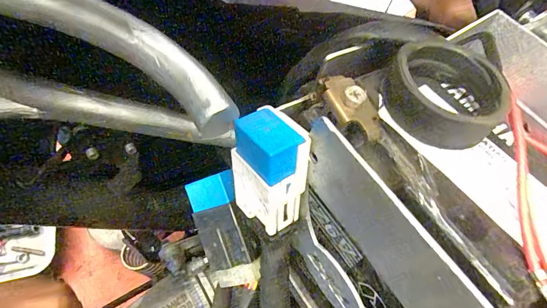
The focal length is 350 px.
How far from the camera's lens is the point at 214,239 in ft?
0.54

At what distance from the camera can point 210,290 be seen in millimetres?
309

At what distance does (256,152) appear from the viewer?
127 mm

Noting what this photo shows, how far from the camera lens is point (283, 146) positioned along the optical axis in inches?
4.79

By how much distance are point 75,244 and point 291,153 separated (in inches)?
28.88

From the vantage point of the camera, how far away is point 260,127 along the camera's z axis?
12.7 cm

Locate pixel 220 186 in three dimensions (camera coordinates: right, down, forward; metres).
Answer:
(-0.024, 0.015, 0.161)

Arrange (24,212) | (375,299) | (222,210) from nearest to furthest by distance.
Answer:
(375,299) < (222,210) < (24,212)

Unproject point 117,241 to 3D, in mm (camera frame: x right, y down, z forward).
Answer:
(-320, 179, 715)

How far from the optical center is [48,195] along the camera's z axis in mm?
261

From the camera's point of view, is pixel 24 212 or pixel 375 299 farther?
pixel 24 212

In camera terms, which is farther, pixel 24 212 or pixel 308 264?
pixel 24 212

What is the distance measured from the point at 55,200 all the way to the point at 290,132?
8.96 inches

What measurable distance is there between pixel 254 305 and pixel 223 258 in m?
0.03

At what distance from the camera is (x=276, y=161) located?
0.405 feet

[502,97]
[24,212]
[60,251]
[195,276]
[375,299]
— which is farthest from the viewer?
[60,251]

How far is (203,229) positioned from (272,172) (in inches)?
2.40

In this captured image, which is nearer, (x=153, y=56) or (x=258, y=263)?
(x=153, y=56)

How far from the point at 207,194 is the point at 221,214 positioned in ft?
0.04

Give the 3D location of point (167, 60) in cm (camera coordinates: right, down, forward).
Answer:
(-3.7, -3.2, 12.1)

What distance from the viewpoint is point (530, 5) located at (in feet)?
0.57

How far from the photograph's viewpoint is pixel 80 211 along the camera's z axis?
0.28 m

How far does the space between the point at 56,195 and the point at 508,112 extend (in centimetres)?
28.8
